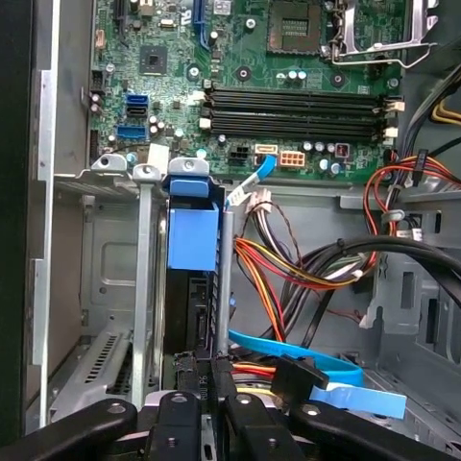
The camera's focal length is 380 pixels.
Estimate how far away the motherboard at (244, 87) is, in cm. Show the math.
Actual size ≈ 24.5 cm
Edges: (92, 82), (399, 94)
Size in the image = √((399 − 92)² + (94 − 82)²) = 307 px
Distance = focal length × actual size ÷ size in the image = 380 × 24.5 ÷ 307 = 30.3 cm
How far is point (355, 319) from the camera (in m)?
0.325
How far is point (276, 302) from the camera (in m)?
0.257
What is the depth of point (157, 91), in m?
0.304
